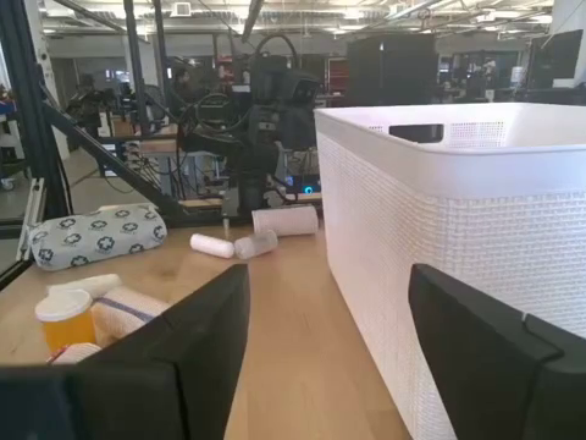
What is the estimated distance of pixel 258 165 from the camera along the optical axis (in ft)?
2.399

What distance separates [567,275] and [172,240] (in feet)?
1.962

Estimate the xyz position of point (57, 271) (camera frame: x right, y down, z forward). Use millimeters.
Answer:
(-342, 76, 577)

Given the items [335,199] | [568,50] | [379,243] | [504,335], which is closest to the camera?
[504,335]

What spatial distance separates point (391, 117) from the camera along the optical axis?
49.9cm

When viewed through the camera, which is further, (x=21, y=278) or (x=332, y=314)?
(x=21, y=278)

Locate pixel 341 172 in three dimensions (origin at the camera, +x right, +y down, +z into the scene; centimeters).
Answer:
(4.5, -4.4, 36.8)

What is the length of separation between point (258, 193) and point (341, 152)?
0.403m

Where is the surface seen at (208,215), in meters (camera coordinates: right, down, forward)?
(-0.160, -0.008, 0.751)

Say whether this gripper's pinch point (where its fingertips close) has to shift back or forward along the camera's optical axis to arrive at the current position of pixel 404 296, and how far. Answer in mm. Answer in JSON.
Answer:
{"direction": "forward", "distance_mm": 132}

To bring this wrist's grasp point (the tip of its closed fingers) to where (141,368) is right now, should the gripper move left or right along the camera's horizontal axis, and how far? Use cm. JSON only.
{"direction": "left", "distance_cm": 2.9}

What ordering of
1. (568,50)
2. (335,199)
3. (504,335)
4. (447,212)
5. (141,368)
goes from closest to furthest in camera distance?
1. (141,368)
2. (504,335)
3. (447,212)
4. (335,199)
5. (568,50)

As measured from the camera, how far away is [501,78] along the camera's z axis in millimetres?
3983

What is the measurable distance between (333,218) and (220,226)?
34.6cm

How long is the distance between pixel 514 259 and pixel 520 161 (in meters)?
0.049

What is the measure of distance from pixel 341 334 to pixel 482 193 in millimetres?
268

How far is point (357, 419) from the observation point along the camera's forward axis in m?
0.302

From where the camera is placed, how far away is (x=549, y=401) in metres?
0.059

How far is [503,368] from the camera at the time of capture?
6.9cm

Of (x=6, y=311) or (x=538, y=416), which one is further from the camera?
(x=6, y=311)

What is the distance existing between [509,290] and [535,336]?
0.478ft

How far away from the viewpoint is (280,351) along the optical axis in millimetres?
385

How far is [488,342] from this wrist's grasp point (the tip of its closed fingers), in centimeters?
4.3

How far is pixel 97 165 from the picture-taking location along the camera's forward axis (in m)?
0.785

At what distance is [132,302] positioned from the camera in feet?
1.320

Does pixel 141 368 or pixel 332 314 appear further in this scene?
pixel 332 314

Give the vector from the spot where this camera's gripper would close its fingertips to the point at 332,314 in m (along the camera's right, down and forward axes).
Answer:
(0.032, 0.088, 0.335)
